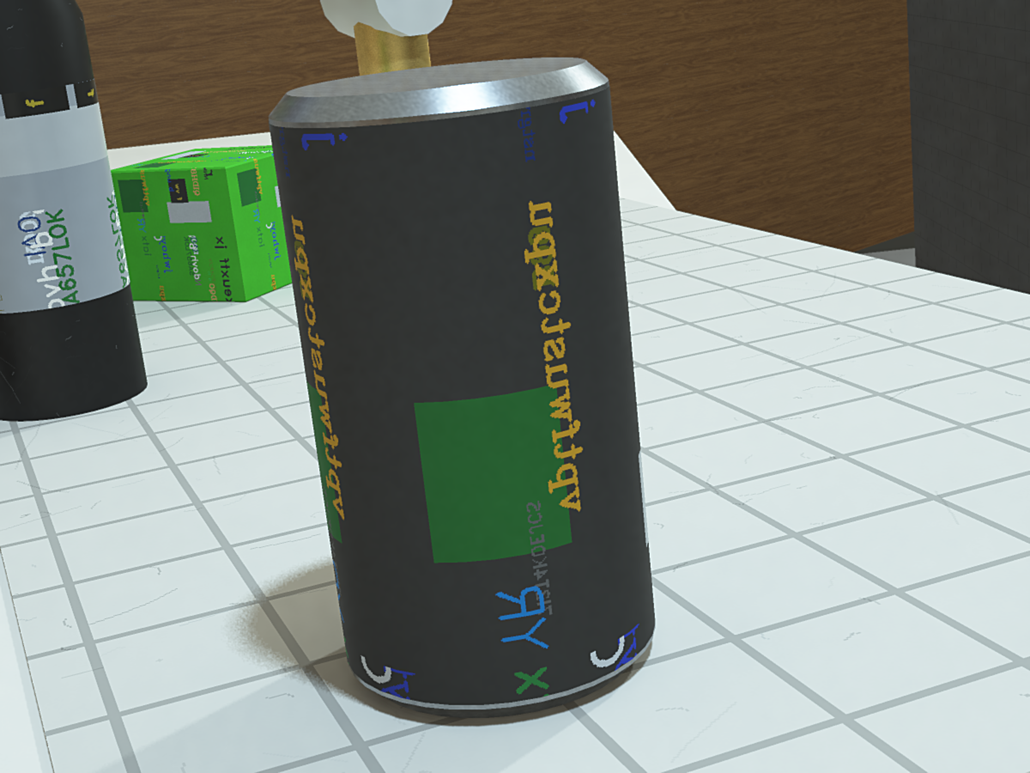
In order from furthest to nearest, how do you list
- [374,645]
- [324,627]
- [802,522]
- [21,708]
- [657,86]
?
[657,86]
[802,522]
[324,627]
[21,708]
[374,645]

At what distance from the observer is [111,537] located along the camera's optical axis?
0.424 metres

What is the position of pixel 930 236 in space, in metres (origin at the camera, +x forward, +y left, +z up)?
(1.495, -0.405, 0.146)

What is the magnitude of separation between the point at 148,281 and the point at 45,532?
319 mm

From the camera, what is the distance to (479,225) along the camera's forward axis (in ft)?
0.889

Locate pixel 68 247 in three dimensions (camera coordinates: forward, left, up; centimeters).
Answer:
(53.9, 15.7, 4.9)

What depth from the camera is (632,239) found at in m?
0.765

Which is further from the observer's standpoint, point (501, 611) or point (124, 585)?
point (124, 585)

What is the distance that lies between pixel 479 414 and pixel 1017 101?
3.402 ft

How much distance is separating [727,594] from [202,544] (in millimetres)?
147

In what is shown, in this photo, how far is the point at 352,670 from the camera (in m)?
0.316

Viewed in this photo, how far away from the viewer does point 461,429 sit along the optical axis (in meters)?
0.281

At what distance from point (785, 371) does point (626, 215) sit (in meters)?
0.335

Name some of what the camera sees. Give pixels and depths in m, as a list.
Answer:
- box (202, 225): 0.711 m

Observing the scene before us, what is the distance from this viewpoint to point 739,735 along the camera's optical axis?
28.5 cm

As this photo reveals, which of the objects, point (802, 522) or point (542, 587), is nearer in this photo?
point (542, 587)

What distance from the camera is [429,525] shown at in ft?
0.942

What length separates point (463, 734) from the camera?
29.6cm
